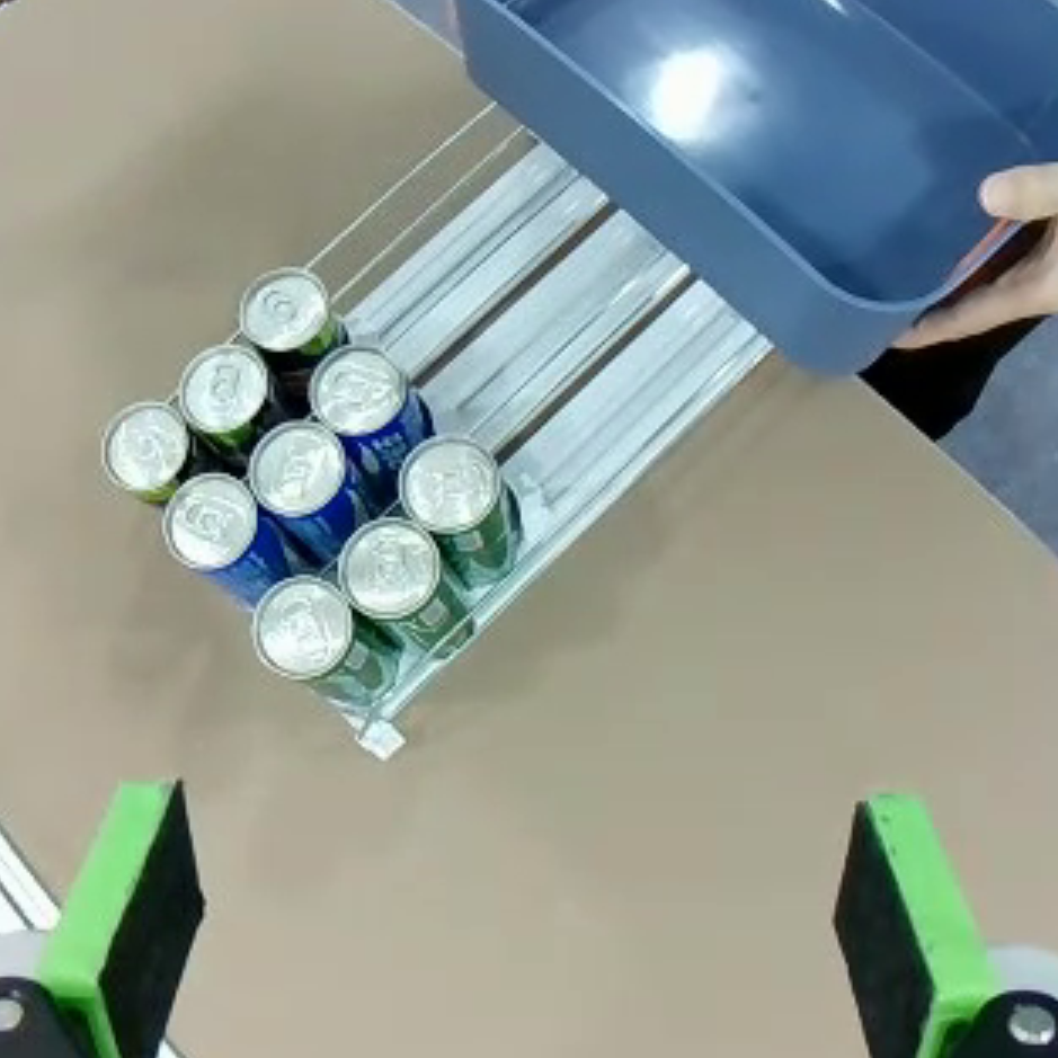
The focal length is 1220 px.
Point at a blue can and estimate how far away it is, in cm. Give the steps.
Pixel: (218, 532)
Edge pixels: (195, 565), (263, 511)
Span in the image = √((263 - 195)² + (565 - 511)²) = 87 px
Real span ≈ 4.6 cm
Depth = focal length · real span / span in the image = 1220 · 4.6 / 87 = 64.5 cm
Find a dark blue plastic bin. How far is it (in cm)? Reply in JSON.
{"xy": [782, 62], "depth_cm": 58.4}
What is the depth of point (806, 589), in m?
0.718
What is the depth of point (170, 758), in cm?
73.1
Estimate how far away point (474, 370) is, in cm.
77.6
